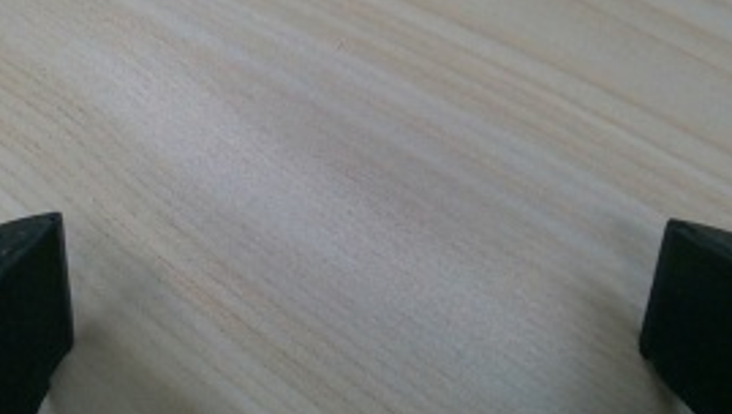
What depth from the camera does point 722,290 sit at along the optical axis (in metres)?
0.079

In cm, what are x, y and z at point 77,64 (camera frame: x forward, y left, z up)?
(11.8, 6.1, 3.0)

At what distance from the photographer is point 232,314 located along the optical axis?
0.329 feet

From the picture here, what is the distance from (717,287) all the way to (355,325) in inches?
2.04

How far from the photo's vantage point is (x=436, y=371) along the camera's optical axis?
0.329 ft

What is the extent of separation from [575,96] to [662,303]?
5.2 cm

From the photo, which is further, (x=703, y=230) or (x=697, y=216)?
(x=697, y=216)

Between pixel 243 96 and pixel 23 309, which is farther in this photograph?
pixel 243 96

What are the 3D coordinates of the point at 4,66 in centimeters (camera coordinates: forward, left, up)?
(11.6, 7.7, 3.0)

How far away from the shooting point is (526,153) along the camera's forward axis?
12.0 cm

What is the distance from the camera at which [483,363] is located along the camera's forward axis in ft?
0.334

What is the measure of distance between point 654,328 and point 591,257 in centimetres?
1.8

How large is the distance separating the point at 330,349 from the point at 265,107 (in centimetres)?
5.0

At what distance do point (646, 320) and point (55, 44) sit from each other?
0.125m

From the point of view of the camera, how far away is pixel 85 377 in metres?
0.093

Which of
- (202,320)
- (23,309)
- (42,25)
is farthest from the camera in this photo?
(42,25)

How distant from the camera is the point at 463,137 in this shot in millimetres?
120

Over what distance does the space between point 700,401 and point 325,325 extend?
0.054 metres

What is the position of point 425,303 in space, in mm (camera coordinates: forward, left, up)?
(105, -10, -17)

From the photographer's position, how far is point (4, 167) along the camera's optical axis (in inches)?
4.19

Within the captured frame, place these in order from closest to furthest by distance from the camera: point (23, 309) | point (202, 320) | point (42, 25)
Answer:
point (23, 309) → point (202, 320) → point (42, 25)

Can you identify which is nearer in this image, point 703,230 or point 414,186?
point 703,230

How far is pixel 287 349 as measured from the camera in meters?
0.099
